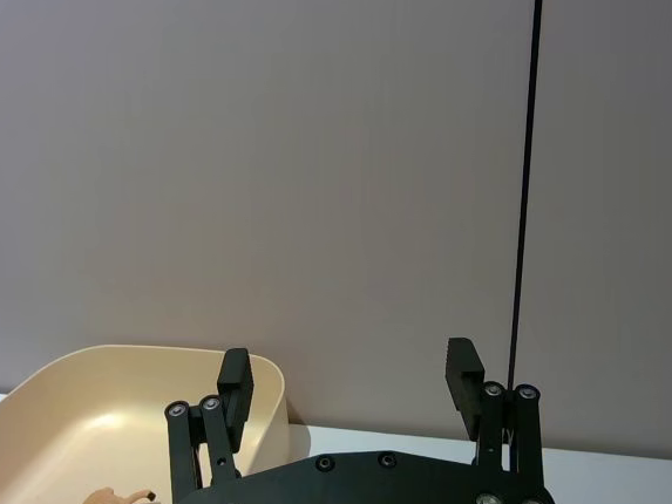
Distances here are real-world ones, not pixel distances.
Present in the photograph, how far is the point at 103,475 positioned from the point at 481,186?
410 millimetres

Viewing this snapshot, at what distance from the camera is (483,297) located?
360 mm

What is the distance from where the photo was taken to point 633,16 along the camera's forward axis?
0.265 meters

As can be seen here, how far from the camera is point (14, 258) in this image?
44.4 centimetres

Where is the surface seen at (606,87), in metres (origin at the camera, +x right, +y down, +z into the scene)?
(0.168, -0.102, 0.283)

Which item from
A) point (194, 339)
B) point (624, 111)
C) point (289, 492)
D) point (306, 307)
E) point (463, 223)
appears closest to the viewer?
point (289, 492)

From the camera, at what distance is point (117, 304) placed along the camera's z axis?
442 millimetres

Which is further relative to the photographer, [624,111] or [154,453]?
[154,453]

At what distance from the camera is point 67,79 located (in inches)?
13.94

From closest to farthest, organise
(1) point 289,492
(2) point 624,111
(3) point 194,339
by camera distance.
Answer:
(1) point 289,492, (2) point 624,111, (3) point 194,339

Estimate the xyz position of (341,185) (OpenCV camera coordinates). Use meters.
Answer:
(0.004, -0.049, 0.345)

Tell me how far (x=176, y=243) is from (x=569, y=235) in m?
0.312

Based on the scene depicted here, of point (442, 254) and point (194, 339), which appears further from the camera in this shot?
point (194, 339)

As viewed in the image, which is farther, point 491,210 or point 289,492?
point 491,210

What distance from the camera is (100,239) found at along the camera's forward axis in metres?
0.413

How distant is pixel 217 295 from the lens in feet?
1.356

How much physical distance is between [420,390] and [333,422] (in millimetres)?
97

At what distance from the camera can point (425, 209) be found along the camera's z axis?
0.340 m

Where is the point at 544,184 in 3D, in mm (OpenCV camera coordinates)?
(144, -47, 316)

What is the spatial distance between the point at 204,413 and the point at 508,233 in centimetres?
26.2

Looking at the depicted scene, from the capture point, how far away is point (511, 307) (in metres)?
0.359

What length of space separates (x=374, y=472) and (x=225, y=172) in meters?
0.291

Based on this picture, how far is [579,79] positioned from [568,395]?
25.2cm
